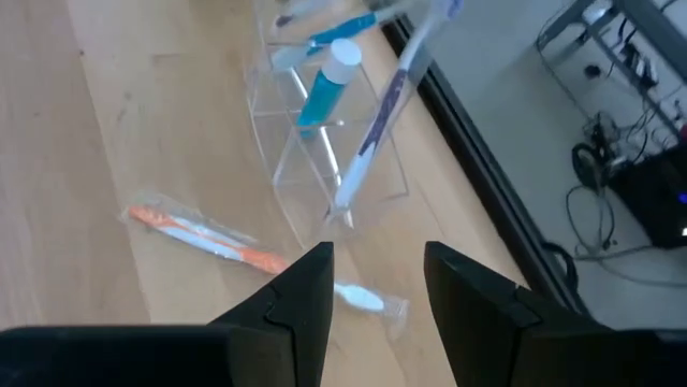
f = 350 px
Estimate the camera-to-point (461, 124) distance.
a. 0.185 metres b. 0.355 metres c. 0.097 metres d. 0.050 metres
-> b
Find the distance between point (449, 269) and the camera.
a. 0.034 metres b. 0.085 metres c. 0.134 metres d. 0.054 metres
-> b
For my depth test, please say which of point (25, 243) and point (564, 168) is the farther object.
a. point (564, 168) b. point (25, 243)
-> a
